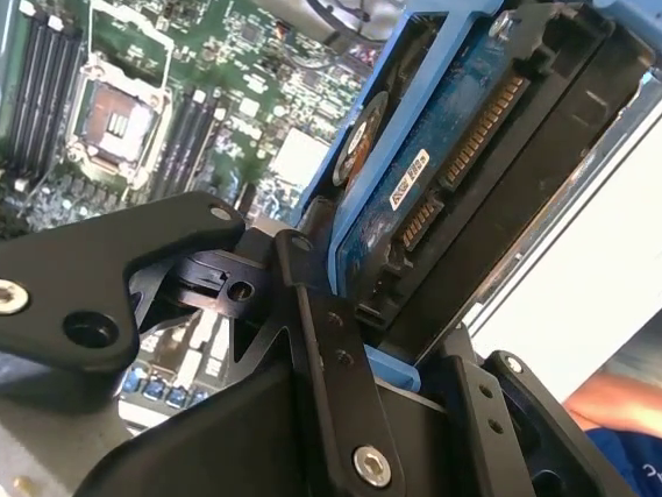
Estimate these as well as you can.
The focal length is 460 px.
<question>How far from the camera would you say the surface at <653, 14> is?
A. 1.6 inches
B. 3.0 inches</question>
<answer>B.</answer>
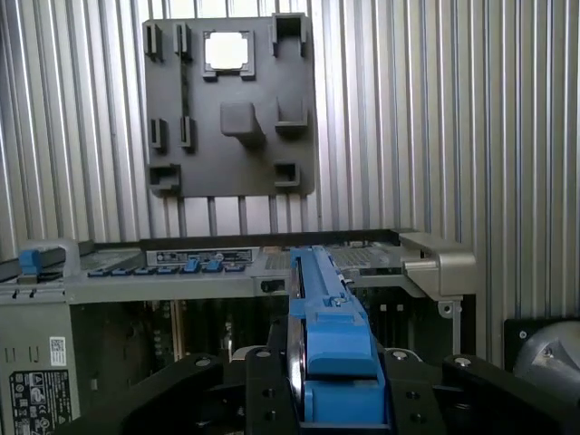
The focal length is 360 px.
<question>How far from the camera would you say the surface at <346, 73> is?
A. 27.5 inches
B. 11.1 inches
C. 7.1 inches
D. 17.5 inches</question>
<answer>D.</answer>
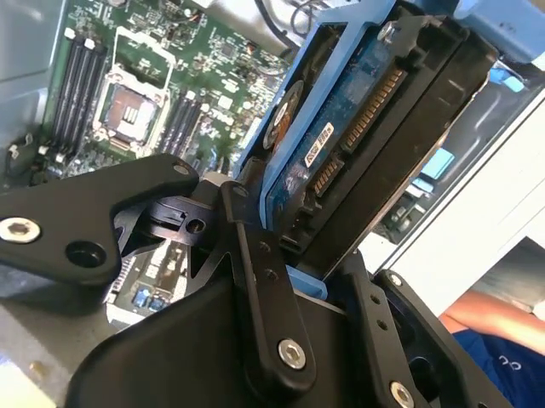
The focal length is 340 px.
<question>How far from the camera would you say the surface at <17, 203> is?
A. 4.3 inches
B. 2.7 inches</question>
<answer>B.</answer>
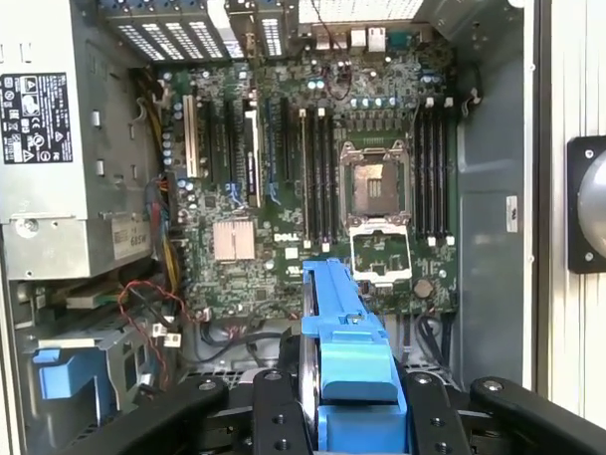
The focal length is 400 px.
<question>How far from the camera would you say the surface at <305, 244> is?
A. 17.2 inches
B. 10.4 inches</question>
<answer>A.</answer>
